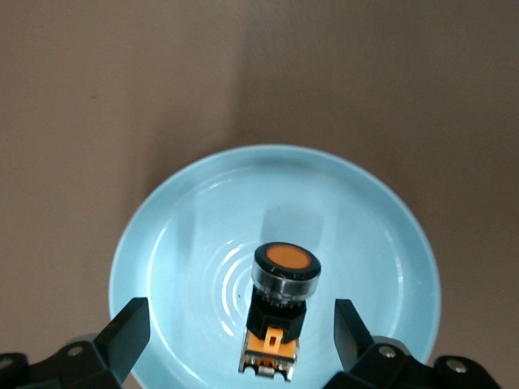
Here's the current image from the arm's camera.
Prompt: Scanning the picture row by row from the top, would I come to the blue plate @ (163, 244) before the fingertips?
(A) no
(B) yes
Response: (B)

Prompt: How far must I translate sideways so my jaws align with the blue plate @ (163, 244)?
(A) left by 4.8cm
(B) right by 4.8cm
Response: (A)

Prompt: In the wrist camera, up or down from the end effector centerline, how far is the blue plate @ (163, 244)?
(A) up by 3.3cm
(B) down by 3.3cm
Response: (A)

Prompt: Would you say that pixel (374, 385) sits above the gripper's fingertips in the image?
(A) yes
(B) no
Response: (B)

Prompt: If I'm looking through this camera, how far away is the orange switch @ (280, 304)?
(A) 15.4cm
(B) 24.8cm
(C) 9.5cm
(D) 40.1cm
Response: (A)

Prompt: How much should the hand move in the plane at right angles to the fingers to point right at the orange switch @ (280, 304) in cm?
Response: Right by 1.9cm, up by 1.1cm

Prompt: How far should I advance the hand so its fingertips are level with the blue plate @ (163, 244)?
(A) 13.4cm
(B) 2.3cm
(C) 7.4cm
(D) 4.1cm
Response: (B)

